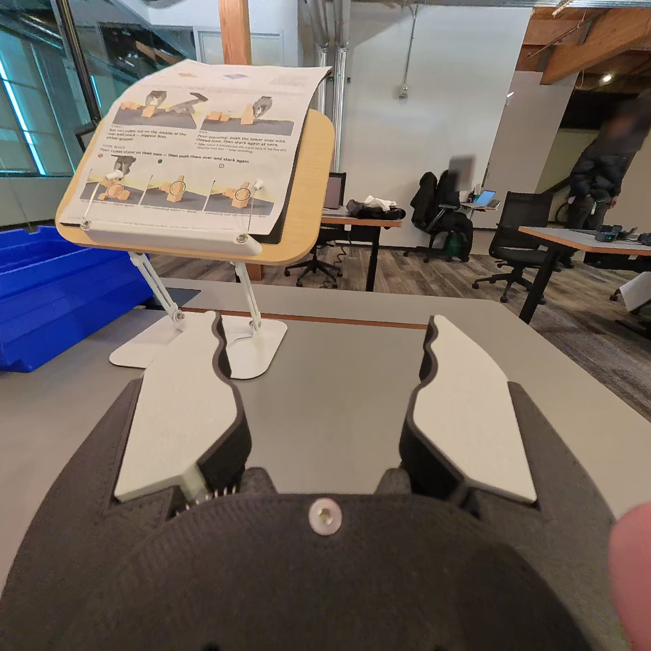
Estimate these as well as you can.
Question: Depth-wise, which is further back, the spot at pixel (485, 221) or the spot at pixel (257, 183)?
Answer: The spot at pixel (485, 221).

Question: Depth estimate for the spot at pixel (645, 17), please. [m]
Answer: Approximately 3.65 m.

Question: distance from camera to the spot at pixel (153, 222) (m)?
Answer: Approximately 0.34 m.

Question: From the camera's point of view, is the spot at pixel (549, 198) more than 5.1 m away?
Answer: No.

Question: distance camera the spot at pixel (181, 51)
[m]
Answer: Approximately 3.23 m.

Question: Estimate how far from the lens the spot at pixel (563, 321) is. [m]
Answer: Approximately 2.43 m.

